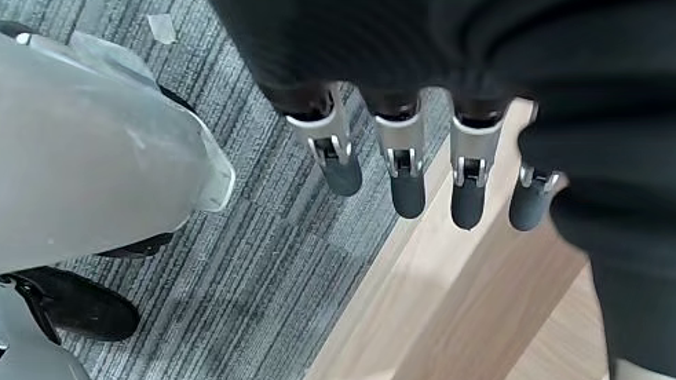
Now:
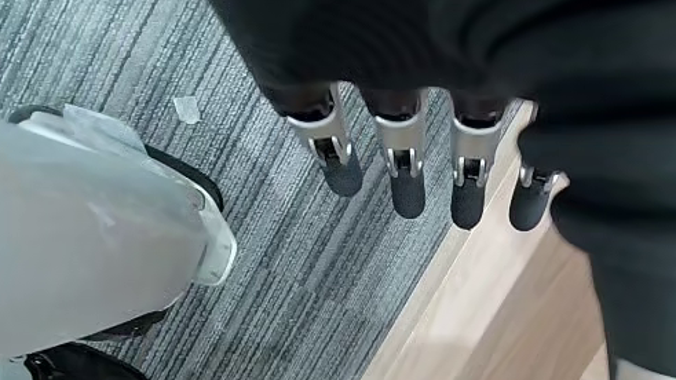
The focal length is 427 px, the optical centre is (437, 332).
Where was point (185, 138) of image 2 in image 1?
[160, 59]
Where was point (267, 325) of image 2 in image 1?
[251, 257]
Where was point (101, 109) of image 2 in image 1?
[74, 27]
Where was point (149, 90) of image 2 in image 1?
[122, 6]
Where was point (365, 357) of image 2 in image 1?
[347, 291]
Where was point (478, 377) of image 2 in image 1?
[454, 313]
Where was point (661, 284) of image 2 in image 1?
on the gripper
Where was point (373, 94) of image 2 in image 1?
on the gripper
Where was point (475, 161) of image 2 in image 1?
on the gripper
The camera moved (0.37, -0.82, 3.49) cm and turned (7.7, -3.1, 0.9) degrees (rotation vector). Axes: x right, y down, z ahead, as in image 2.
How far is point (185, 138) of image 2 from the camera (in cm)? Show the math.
Same point in image 1: (160, 59)
Lens distortion: small
With the camera's turn undone = (160, 59) rotated by (-7.7, 3.1, -0.9) degrees = (206, 144)
Shift in x = 206 − 185 = 21 px
Pixels from centre = 206 − 437 = -231 px
Depth = (focal length × move right − pixels from centre × move ahead) / shift = (427 × 0.37 − (-231) × 3.49) / 21 = (157.99 − (-806.19)) / 21 = 964.18 / 21 = 45.9 cm
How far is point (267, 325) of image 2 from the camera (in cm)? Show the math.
Same point in image 1: (251, 257)
Lens distortion: small
With the camera's turn undone = (251, 257) rotated by (-7.7, 3.1, -0.9) degrees = (280, 319)
Shift in x = 280 − 267 = 13 px
Pixels from centre = 280 − 437 = -157 px
Depth = (focal length × move right − pixels from centre × move ahead) / shift = (427 × 0.37 − (-157) × 3.49) / 13 = (157.99 − (-547.93)) / 13 = 705.92 / 13 = 54.3 cm
